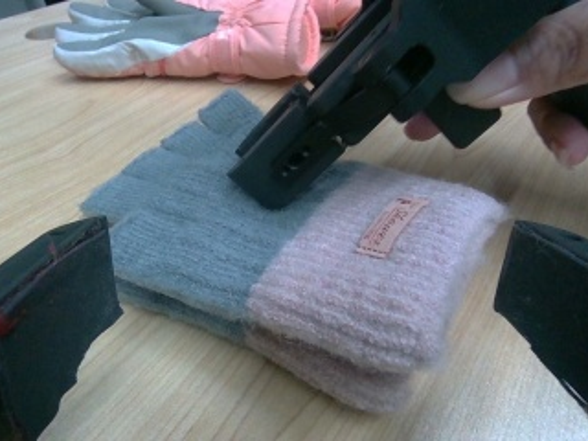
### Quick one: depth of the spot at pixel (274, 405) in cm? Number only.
12.1

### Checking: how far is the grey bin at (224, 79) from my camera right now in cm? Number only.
not found

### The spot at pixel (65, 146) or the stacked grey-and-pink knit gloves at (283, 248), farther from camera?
spot at pixel (65, 146)

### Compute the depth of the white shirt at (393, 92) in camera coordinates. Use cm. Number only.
white shirt not visible

